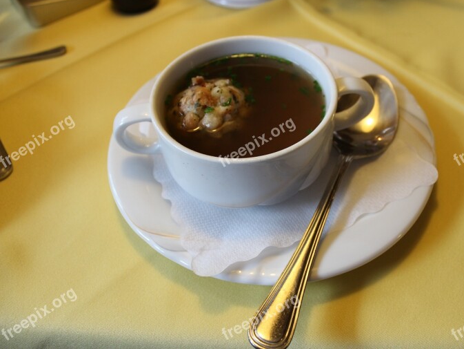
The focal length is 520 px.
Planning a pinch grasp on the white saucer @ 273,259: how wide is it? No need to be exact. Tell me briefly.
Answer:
Maybe 7 inches.
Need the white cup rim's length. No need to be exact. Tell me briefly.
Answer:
4 inches, roughly.
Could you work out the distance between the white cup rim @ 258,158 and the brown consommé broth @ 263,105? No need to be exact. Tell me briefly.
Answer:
~3 inches
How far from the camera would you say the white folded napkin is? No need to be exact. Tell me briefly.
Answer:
11 inches from the camera.
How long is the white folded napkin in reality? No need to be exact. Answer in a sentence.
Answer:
My estimate is 6 inches.
